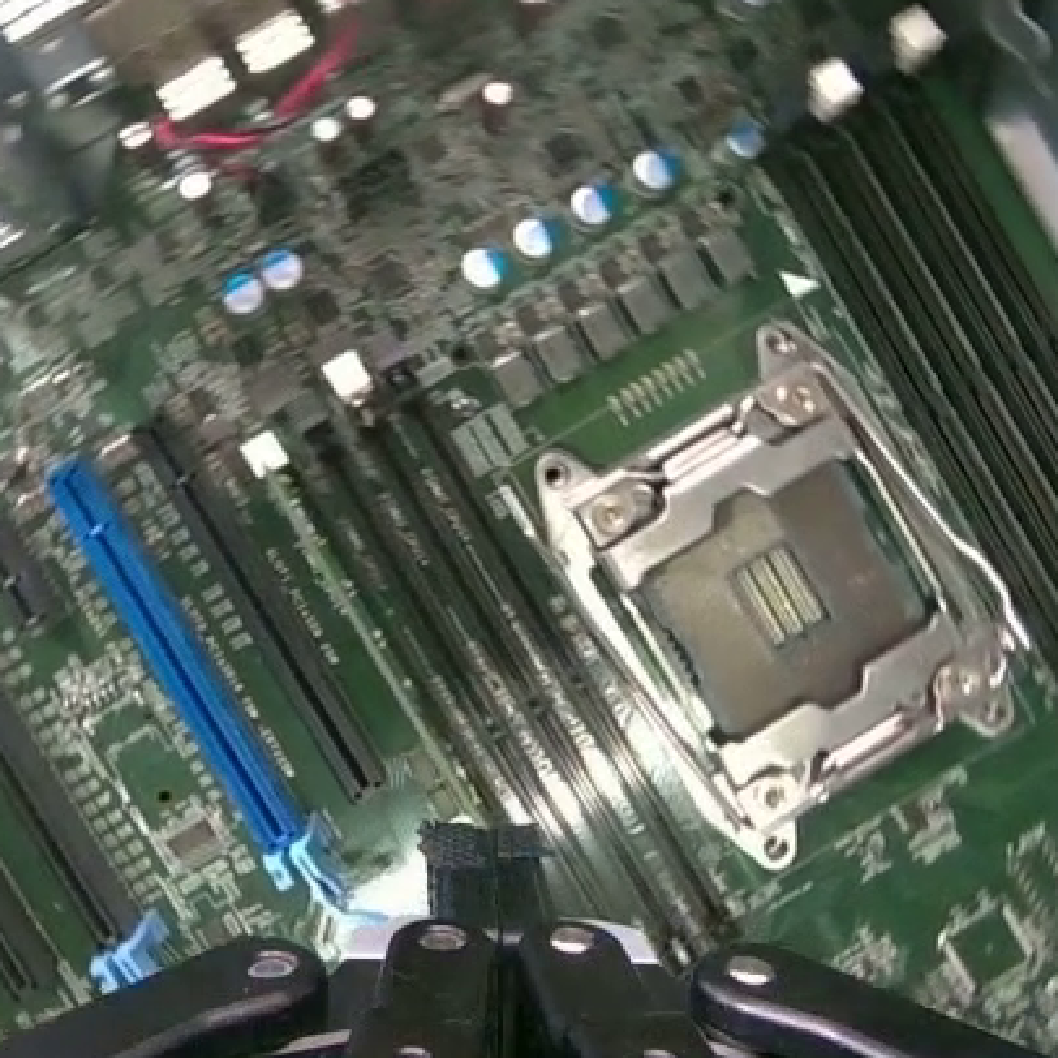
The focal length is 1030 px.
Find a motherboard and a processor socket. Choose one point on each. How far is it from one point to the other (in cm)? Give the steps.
Motherboard: at (605, 439), depth ~ 22.3 cm
Processor socket: at (762, 564), depth ~ 22.2 cm
Offset in the image plane ~ 4.3 cm
Depth offset = 22.3 - 22.2 = 0.1 cm
Straight-line distance = sqrt(offset in the image plane**2 + depth offset**2) = sqrt(4.3**2 + 0.1**2) = 4.3 cm
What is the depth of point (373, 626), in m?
0.220
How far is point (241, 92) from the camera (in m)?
0.209
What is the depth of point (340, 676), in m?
0.222
